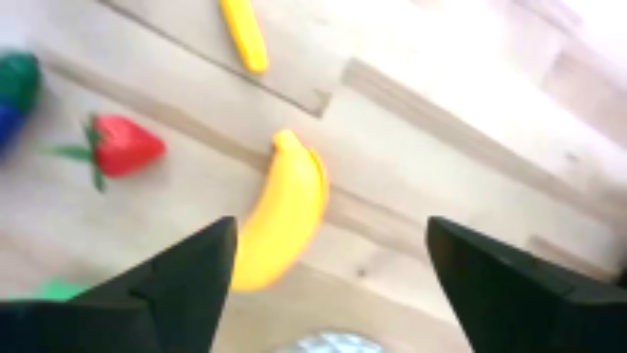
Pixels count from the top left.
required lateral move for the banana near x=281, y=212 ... Left
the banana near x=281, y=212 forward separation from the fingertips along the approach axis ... 0.06 meters
